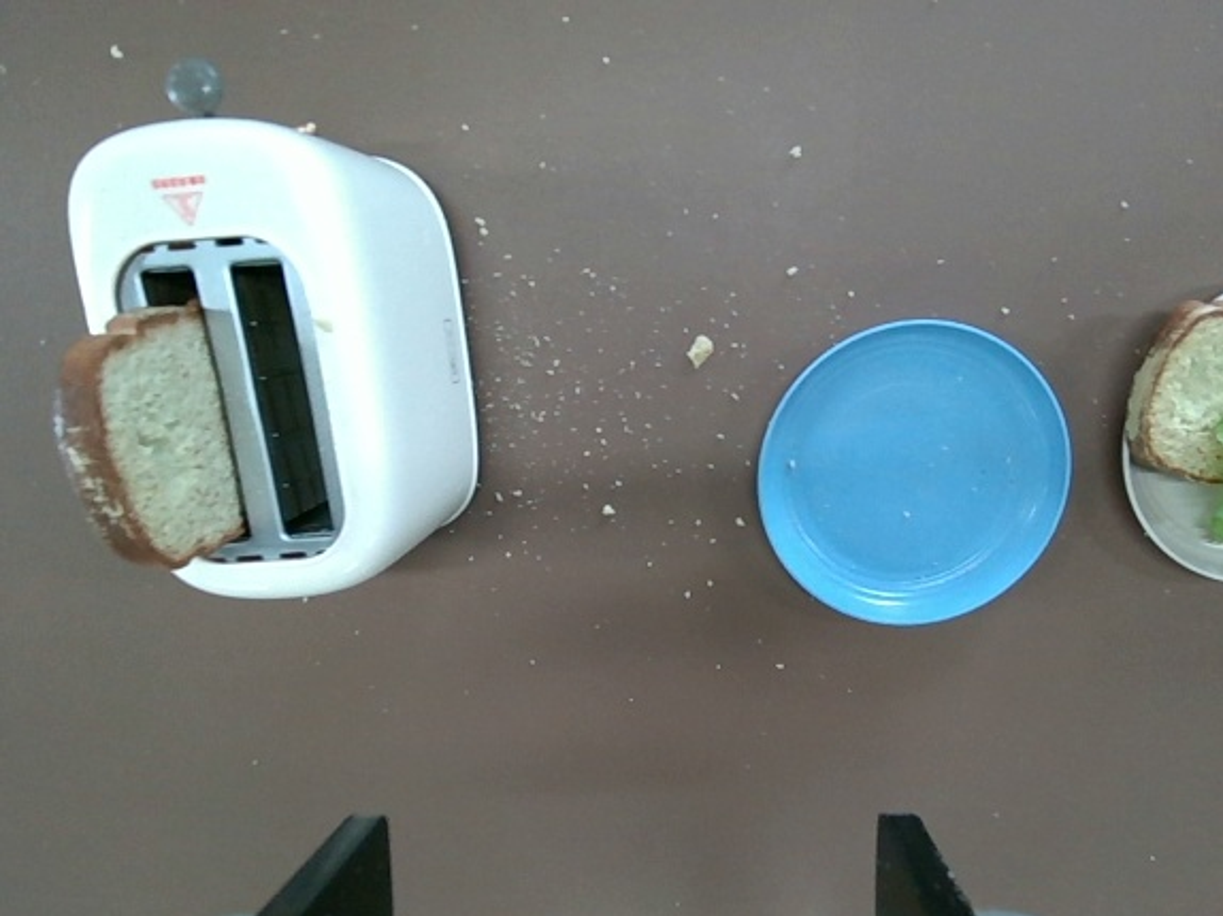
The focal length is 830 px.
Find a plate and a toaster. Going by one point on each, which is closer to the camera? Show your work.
Plate: pixel (917, 452), depth ≈ 53.6 cm
Toaster: pixel (310, 246), depth ≈ 36.1 cm
Comparison: 36.1 < 53.6
Closer to the camera: toaster
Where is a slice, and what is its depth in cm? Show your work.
Location: (143, 446)
Opposite edges: (119, 316), (167, 565)
Apparent size = √((167 - 119)² + (565 - 316)²) = 254 px
Real size ≈ 10.4 cm
Distance = focal length × real size / apparent size = 830 × 10.4 / 254 = 34.0 cm
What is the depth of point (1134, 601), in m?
0.566
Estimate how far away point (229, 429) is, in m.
0.390
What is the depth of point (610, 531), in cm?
56.1
